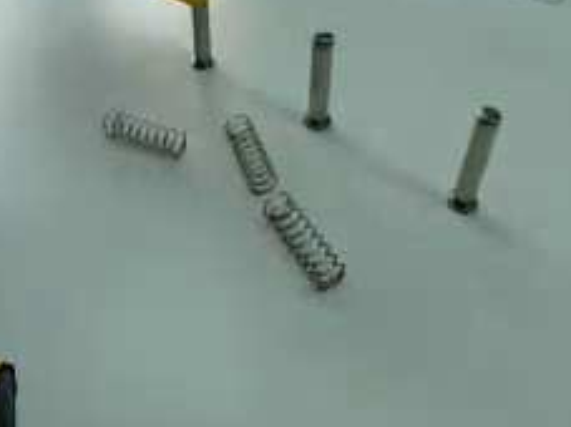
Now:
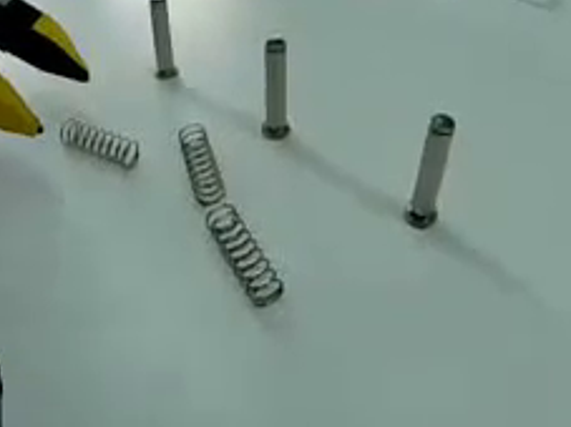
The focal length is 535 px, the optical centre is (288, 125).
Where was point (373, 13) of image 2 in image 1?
[395, 8]
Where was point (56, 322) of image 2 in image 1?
[119, 311]
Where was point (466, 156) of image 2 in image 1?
[508, 147]
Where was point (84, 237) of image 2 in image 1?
[138, 226]
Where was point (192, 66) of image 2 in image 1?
[225, 57]
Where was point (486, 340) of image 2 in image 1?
[530, 315]
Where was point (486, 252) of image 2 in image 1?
[523, 235]
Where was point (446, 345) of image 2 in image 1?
[495, 320]
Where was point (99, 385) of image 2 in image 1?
[170, 371]
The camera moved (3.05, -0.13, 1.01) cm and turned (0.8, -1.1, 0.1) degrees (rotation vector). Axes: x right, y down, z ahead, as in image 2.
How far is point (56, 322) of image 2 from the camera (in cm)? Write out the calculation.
Same point in image 1: (119, 311)
Lens distortion: too large to triangulate
Depth ≈ 20.4 cm
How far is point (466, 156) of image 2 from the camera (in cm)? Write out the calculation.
Same point in image 1: (508, 147)
Lens distortion: too large to triangulate
Depth ≈ 29.8 cm
